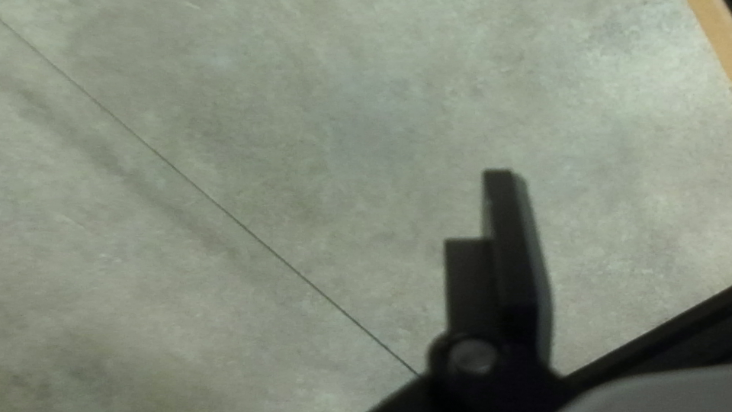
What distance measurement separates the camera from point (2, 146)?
0.910 ft

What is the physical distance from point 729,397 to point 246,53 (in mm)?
202

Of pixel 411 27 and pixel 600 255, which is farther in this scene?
pixel 600 255

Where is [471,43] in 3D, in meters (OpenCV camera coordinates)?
(0.032, -0.049, 0.248)

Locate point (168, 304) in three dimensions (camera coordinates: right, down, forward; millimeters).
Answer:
(-73, 37, 317)

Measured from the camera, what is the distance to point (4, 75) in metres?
0.262

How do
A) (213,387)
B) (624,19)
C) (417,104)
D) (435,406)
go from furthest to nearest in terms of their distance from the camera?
(213,387)
(417,104)
(624,19)
(435,406)

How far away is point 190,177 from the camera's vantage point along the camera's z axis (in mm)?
282

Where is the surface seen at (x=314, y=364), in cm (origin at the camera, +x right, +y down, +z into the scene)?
(-2.0, 6.3, 33.3)

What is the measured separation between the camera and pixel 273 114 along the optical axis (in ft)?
0.873

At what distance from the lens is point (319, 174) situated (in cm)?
27.9

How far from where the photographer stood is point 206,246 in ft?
0.982

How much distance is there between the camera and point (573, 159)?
0.271 meters

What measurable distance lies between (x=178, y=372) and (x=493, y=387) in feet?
0.845

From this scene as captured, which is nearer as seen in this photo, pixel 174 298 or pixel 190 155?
pixel 190 155

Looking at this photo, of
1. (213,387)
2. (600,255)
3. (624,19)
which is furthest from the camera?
(213,387)

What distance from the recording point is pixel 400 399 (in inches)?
4.25

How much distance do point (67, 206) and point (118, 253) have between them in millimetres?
24

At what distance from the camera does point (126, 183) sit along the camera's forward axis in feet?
0.933

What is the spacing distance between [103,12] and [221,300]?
0.115 metres

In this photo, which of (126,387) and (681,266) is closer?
(681,266)

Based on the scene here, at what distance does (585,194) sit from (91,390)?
212mm

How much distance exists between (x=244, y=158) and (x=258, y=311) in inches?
2.71
